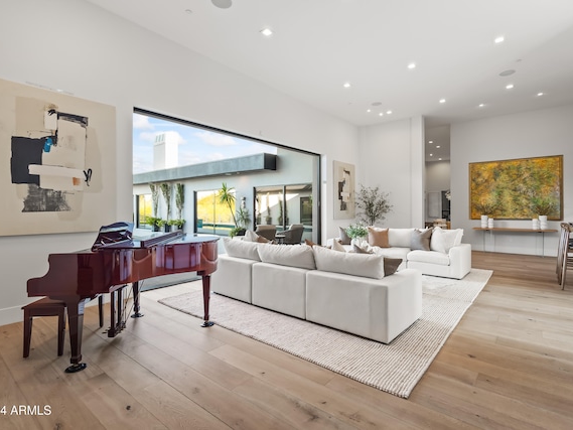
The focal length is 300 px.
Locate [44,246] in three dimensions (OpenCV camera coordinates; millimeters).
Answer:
(-2736, 355, 3533)

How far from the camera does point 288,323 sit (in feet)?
10.4

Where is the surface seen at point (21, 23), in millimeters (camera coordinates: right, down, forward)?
(-2835, -2056, 3353)

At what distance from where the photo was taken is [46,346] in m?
2.75

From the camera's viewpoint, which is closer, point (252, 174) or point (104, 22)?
point (104, 22)

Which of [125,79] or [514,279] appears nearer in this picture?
[125,79]

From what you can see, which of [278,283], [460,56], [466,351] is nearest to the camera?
[466,351]

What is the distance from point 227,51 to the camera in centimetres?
488

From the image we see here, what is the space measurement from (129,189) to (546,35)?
645 centimetres

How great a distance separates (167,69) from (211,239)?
115 inches

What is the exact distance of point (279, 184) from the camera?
10.5 m

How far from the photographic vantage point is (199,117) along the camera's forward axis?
495cm

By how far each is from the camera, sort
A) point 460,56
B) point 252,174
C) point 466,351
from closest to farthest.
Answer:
point 466,351, point 460,56, point 252,174

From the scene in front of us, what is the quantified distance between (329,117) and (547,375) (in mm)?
7097

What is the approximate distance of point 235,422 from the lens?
67.7 inches

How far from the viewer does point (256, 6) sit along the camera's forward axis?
12.3 feet

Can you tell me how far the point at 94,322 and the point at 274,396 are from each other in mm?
2428

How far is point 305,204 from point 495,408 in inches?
320

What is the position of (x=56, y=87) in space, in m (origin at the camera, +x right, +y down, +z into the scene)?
(-2.64, -1.48, 3.59)

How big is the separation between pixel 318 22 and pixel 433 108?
15.2 feet

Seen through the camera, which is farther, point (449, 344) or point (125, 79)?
point (125, 79)

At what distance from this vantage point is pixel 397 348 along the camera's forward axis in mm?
2559

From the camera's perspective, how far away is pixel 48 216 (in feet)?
11.5
